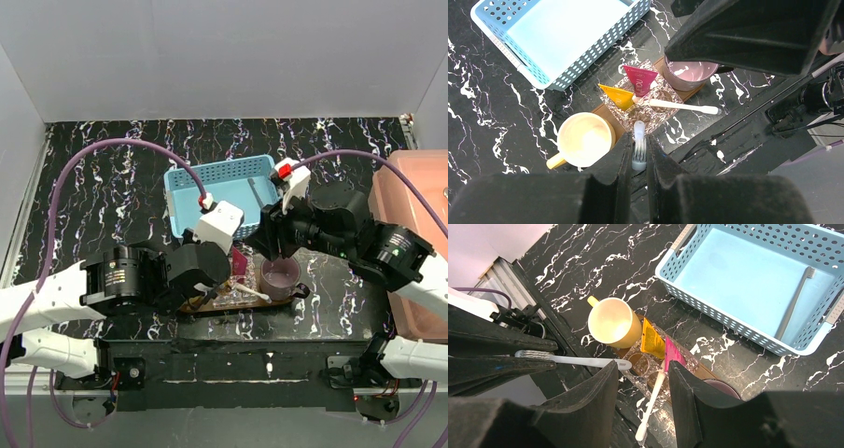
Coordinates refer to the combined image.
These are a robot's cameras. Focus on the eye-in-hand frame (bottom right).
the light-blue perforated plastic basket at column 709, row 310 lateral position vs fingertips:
Right 13 cm.
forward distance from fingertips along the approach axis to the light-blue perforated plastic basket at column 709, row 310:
21 cm.
